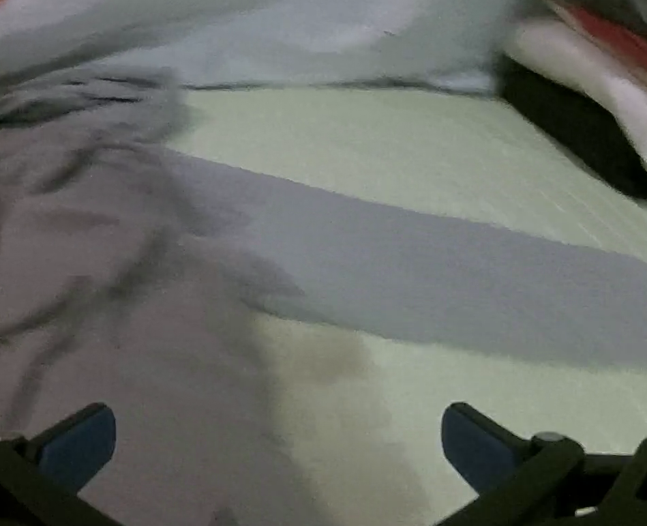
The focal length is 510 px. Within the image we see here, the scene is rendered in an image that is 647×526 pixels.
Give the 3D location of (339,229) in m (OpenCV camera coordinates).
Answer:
(0.011, -0.023, 0.350)

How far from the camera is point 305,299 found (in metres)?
0.293

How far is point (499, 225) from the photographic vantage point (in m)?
0.380

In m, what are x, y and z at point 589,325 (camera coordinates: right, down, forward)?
(0.176, 0.040, 0.300)

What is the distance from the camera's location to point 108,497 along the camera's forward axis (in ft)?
0.577

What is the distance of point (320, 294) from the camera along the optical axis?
0.977ft

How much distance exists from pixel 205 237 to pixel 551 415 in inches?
8.92

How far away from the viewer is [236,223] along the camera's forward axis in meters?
0.341

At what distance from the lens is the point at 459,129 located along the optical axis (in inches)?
20.43

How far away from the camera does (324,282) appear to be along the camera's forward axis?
1.003ft

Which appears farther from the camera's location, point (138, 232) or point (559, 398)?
point (138, 232)

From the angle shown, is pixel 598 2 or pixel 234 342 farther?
pixel 598 2

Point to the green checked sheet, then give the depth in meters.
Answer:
[409,130], 0.499 meters

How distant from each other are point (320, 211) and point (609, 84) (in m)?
0.333

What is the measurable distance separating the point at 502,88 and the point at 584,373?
0.486m

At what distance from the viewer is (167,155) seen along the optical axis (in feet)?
1.090

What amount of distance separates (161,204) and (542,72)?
0.485 meters

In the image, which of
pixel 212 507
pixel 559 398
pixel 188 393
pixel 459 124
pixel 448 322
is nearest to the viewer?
pixel 212 507
